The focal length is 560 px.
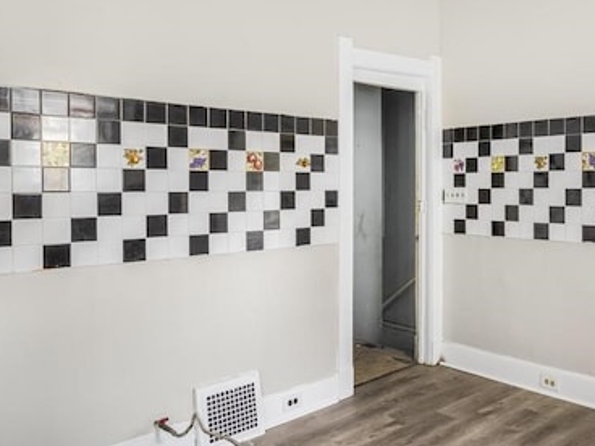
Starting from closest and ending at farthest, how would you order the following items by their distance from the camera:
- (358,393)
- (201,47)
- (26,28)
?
(26,28) → (201,47) → (358,393)

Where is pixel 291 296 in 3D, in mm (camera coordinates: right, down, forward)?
(-18, 380, 2981)

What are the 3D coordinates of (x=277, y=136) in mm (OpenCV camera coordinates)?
(-93, -442, 2879)

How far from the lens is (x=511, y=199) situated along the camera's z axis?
3209mm

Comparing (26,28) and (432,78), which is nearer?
(26,28)

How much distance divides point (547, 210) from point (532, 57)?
35.5 inches

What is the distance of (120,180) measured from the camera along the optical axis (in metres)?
2.45

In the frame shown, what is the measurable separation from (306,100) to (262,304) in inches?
42.8

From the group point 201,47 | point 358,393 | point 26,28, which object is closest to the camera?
point 26,28

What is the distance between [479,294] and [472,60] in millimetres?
1488

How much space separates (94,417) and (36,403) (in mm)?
232

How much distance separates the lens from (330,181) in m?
3.10

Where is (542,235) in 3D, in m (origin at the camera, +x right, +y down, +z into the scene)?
(1.40, 0.07, 3.05)

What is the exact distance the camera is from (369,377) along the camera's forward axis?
3539mm

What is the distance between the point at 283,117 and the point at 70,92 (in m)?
0.99

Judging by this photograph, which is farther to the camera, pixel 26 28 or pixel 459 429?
pixel 459 429

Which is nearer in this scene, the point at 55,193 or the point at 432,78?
the point at 55,193

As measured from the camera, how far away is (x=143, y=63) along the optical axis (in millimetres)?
2495

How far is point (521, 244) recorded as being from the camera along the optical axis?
3.18 meters

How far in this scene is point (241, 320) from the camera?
2.81m

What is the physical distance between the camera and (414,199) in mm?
3869

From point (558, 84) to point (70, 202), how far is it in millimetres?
2507

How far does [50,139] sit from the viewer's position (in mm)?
2294
